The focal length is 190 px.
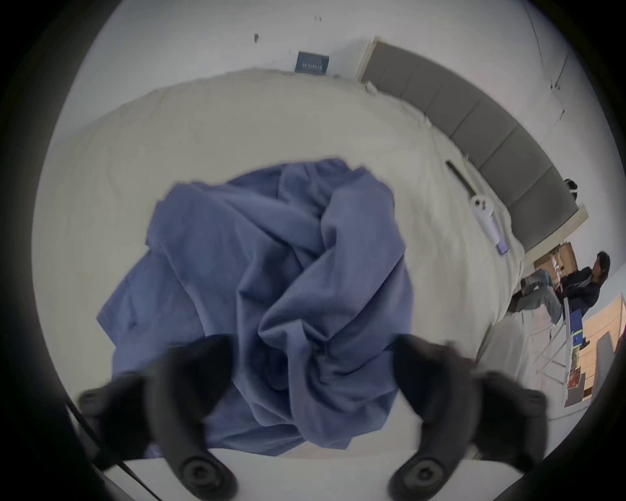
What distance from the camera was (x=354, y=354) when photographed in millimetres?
109

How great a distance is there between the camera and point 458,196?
34.7cm

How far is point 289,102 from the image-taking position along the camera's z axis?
340 millimetres

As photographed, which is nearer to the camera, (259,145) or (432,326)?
(432,326)

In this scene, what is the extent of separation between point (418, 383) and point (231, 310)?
0.416 feet

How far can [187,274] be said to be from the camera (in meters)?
0.130

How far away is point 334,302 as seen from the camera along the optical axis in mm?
113

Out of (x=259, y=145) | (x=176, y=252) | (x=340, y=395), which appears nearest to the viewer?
(x=340, y=395)

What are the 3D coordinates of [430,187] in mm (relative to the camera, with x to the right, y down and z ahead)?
(239, -131, 314)

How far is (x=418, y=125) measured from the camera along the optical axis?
0.494m

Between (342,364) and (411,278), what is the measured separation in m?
0.151

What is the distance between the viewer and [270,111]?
0.302 metres

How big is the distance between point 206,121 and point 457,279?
0.515m

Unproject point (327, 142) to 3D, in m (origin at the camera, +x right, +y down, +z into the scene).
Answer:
(0.024, -0.187, 0.284)

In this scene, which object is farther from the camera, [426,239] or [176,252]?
[426,239]

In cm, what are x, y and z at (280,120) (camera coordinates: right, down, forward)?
(-6.3, -24.5, 28.9)

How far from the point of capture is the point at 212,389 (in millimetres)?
64

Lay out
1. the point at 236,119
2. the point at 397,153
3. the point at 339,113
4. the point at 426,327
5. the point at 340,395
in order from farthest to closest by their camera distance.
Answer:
the point at 339,113, the point at 397,153, the point at 236,119, the point at 426,327, the point at 340,395

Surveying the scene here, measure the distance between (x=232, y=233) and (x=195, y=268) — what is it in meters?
0.044

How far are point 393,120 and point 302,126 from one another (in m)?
0.349

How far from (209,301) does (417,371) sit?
0.143 metres

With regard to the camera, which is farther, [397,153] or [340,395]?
[397,153]

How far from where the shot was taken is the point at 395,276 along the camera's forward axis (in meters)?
0.129
